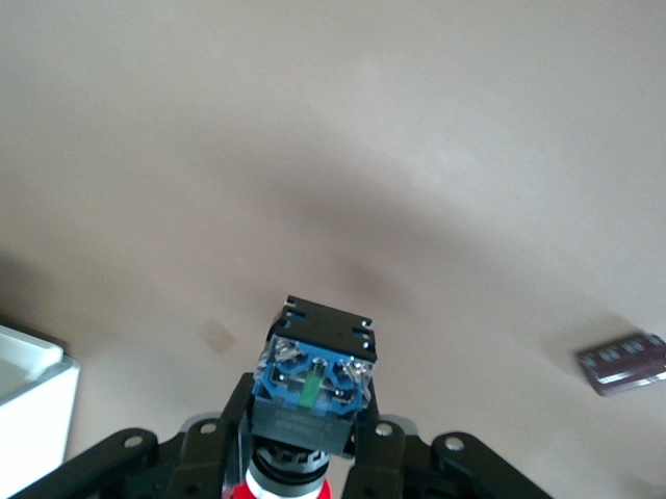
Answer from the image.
depth at the spot at (565, 238):
28.9 cm
the spot at (190, 327) / the spot at (569, 363) distance:
30.9 cm
the spot at (618, 379) depth estimate:
27.7 cm
nearer item, the spot at (507, 155) vs the spot at (280, 441):
the spot at (280, 441)
Euclidean the spot at (565, 238)–the spot at (618, 379):
10.4 cm
camera-to-spot at (569, 363) distance:
30.5 cm
foreground pick, the spot at (308, 66) vs the spot at (190, 327):
the spot at (308, 66)
